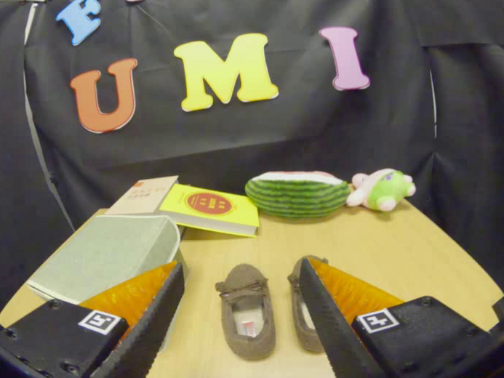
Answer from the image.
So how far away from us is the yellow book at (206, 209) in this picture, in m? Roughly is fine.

Roughly 0.64 m.

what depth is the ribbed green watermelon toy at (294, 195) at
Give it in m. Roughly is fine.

Roughly 0.62 m.

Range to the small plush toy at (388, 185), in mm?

Roughly 527 mm.

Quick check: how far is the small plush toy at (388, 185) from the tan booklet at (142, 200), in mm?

Roughly 681 mm.

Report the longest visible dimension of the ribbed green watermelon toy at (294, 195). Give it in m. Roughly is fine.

Roughly 0.29 m.

